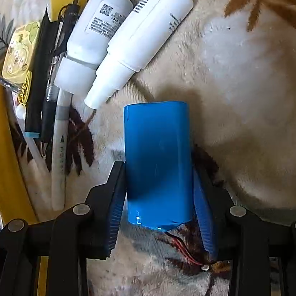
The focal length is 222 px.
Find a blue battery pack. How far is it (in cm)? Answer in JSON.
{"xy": [157, 159], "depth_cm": 11.2}
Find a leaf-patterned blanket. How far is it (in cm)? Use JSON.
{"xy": [287, 62], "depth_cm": 10.5}
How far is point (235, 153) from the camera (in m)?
0.117
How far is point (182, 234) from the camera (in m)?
0.126
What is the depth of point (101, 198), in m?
0.086
